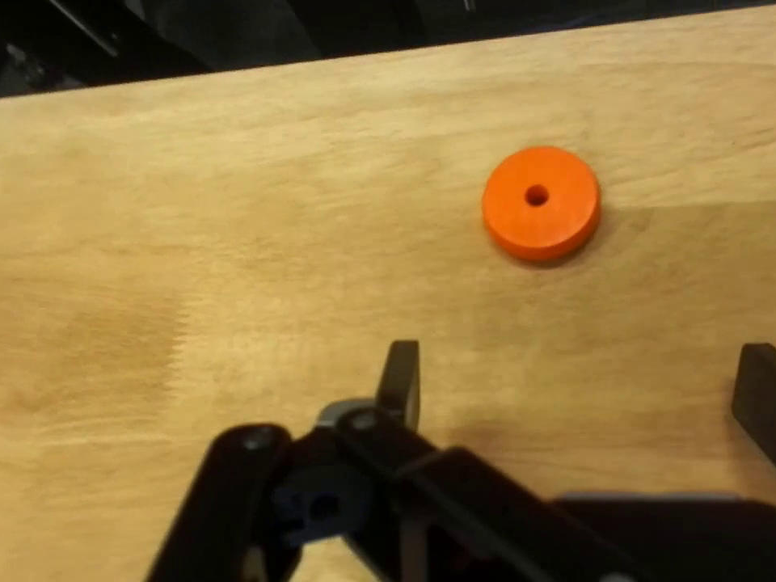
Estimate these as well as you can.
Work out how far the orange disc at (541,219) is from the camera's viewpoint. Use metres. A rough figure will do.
approx. 0.18 metres
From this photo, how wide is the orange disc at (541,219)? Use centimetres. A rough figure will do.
approx. 4 centimetres
